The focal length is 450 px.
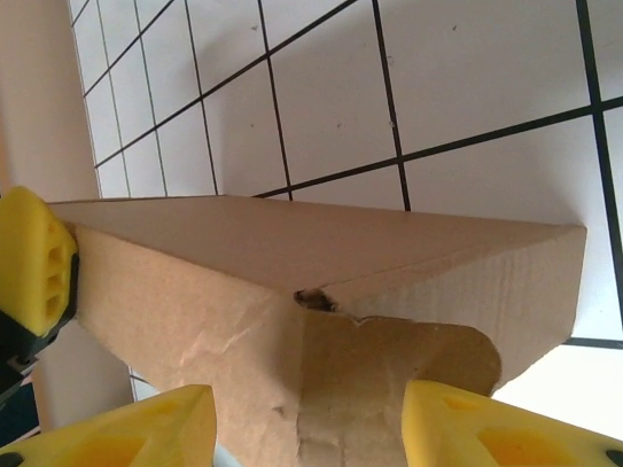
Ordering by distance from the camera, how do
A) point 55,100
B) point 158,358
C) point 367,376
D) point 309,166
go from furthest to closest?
1. point 55,100
2. point 309,166
3. point 158,358
4. point 367,376

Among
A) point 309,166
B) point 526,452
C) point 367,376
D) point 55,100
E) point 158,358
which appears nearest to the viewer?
point 526,452

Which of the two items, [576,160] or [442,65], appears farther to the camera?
[442,65]

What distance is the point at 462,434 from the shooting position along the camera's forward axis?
0.068 m

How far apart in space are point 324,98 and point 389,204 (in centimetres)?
8.6

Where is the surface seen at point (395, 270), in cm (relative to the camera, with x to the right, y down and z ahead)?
(2.1, 0.9, 11.4)

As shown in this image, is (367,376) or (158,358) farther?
(158,358)

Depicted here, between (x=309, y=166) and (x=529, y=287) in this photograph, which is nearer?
(x=529, y=287)

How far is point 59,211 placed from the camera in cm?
23.2

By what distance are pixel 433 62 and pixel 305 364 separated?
7.86 inches

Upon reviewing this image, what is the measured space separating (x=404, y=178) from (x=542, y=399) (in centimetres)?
13.4

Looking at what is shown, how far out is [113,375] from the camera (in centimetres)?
67.0

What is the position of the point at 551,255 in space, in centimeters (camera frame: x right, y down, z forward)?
(8.9, 0.8, 16.8)

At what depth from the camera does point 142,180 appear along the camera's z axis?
52.2 centimetres

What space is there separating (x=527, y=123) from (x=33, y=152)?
65.6cm

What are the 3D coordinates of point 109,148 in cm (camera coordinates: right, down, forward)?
(-26.3, -11.1, 58.3)

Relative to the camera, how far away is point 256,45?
1.125 ft

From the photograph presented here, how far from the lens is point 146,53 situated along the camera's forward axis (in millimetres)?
474

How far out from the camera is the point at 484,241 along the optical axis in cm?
15.5

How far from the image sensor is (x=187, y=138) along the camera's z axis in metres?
0.435

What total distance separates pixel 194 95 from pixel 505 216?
0.999ft

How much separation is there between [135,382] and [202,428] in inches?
24.72

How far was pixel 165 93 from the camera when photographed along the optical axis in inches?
17.88
